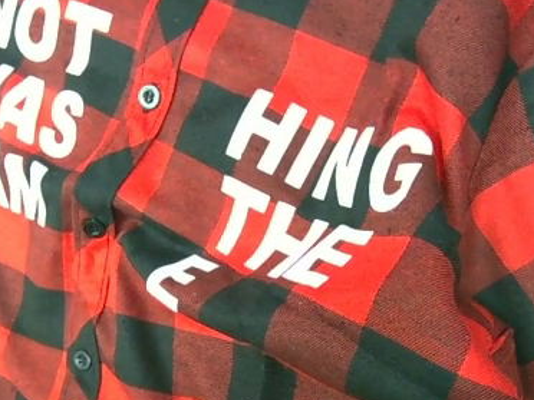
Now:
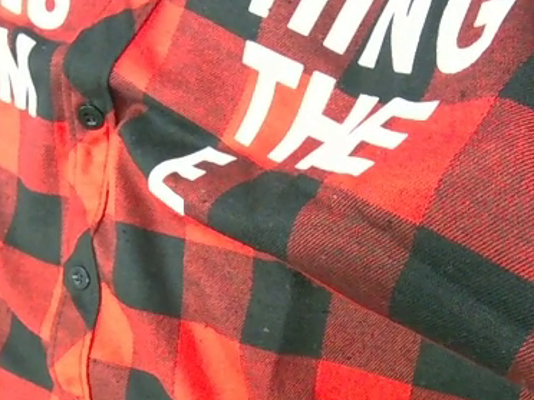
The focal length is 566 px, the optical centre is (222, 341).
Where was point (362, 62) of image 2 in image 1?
[315, 195]
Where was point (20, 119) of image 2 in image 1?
[30, 228]
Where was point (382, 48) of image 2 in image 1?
[329, 186]
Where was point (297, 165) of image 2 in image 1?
[269, 274]
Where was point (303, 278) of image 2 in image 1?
[275, 361]
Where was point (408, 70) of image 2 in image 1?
[349, 205]
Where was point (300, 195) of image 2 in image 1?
[274, 300]
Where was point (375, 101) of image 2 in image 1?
[326, 225]
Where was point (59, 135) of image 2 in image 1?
[66, 242]
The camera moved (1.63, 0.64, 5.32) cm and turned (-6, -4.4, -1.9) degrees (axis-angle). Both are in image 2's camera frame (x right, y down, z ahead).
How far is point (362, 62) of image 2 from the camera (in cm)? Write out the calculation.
Same point in image 1: (315, 195)
Lens distortion: small
Without the rotation = (315, 195) rotated by (6, 4.4, 1.9) degrees = (370, 131)
Shift in y = 131 - 62 = 69 px
Pixels from centre = 131 - 341 = -210 px
Depth = (focal length * move down - pixels from centre * move ahead) / shift = (566 * 0.64 - (-210) * 5.32) / 69 = (362.24 - (-1117.2)) / 69 = 1479.44 / 69 = 21.4 cm
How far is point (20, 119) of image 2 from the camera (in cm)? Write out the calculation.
Same point in image 1: (30, 228)
Lens distortion: small
Without the rotation = (30, 228) rotated by (6, 4.4, 1.9) degrees = (78, 162)
Shift in x = 78 - 20 = 58 px
Pixels from centre = 78 - 222 = -144 px
Depth = (focal length * move right - pixels from centre * move ahead) / shift = (566 * 1.63 - (-144) * 5.32) / 58 = (922.58 - (-766.08)) / 58 = 1688.66 / 58 = 29.1 cm
